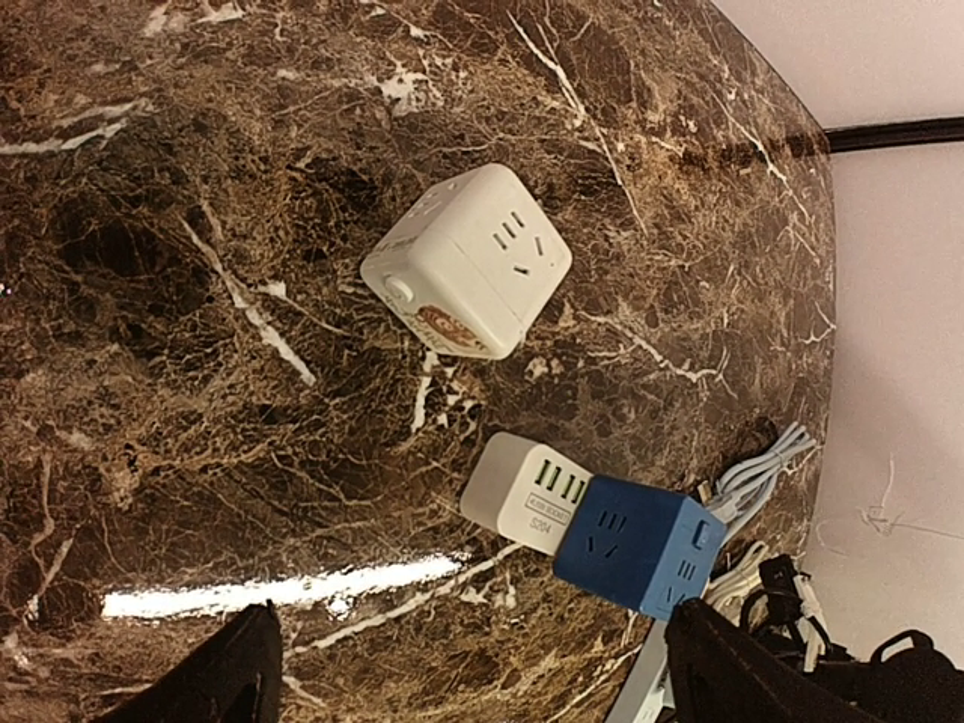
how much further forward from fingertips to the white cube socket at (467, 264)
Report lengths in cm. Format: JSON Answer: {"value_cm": 11.6}
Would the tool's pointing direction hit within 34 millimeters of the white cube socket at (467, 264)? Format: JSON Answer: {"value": false}
